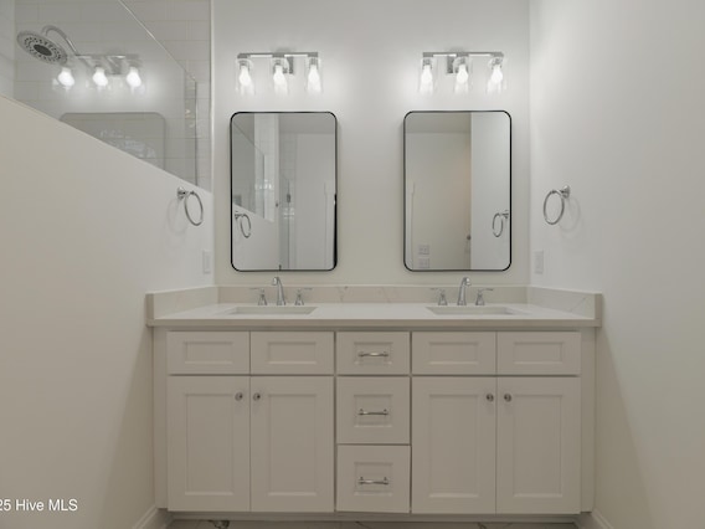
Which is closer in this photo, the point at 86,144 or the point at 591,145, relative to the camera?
the point at 86,144

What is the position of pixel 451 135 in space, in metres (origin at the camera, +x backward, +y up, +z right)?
(-1.97, 0.71, 0.55)

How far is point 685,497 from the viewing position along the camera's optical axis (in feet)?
3.27

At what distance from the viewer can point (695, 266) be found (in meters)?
0.95

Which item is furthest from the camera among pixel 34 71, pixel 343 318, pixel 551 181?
pixel 551 181

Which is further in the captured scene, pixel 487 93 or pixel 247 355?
pixel 487 93

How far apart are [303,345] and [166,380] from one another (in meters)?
0.56

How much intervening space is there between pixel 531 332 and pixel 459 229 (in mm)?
753

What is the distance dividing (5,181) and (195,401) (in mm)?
946

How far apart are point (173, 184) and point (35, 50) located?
0.66m

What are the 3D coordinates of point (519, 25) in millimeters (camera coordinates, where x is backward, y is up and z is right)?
(-1980, 1338, 939)

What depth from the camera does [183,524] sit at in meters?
1.54

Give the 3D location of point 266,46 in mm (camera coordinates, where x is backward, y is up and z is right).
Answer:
(-2043, 1229, -483)

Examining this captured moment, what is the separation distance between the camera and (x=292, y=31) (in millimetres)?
2028

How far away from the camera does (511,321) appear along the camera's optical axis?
4.51ft

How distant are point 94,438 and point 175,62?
175 cm

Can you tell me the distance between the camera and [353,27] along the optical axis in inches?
79.0

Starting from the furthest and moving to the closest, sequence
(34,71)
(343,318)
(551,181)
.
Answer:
1. (551,181)
2. (343,318)
3. (34,71)

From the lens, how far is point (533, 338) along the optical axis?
139 cm

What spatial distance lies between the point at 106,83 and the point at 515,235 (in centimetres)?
199

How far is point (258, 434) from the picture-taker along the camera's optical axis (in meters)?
1.41

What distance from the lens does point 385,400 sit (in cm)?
141
